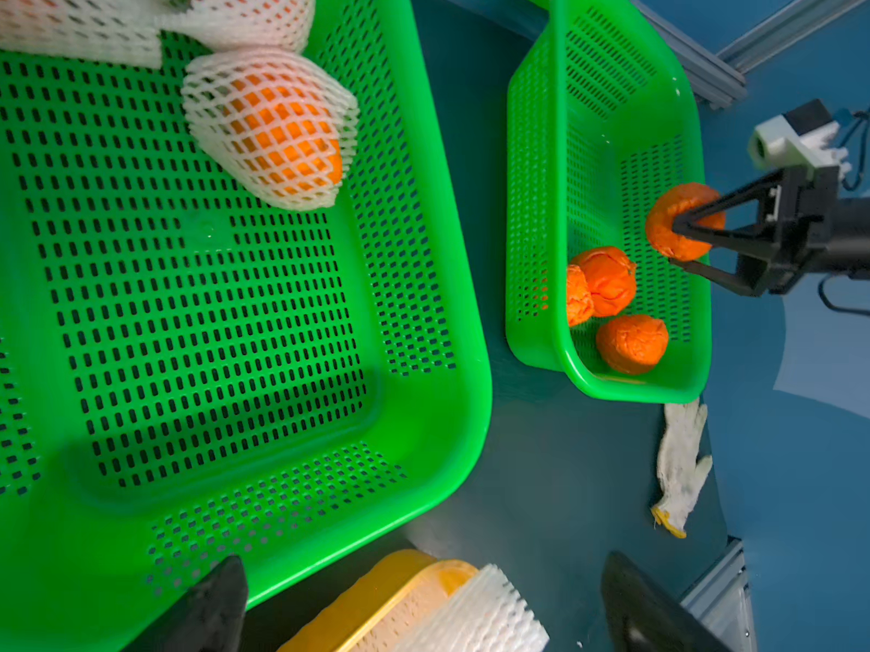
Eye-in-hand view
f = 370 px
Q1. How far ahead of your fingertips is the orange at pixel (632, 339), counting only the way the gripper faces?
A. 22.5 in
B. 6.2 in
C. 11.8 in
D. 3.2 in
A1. C

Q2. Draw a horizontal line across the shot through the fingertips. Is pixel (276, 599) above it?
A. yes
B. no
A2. B

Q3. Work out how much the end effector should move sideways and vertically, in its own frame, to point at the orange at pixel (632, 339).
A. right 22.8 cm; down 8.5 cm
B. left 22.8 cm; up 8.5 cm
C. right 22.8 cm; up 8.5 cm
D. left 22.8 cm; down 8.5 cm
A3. A

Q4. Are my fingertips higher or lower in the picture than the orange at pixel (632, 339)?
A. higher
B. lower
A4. B

